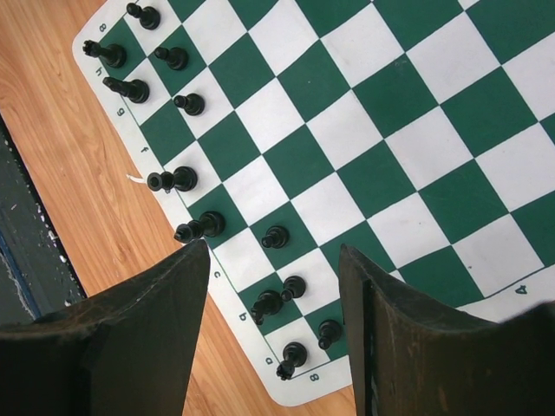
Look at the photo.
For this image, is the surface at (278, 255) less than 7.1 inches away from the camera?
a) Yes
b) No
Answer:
b) No
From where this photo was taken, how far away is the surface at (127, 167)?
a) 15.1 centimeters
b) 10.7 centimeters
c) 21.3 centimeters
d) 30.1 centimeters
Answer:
d) 30.1 centimeters
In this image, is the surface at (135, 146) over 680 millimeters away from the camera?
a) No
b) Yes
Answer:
a) No
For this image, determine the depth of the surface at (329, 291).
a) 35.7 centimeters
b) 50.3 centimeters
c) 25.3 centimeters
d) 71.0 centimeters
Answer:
c) 25.3 centimeters
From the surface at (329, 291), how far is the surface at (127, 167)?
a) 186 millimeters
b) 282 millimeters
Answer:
a) 186 millimeters
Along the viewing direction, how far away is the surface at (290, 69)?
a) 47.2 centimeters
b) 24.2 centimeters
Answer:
b) 24.2 centimeters
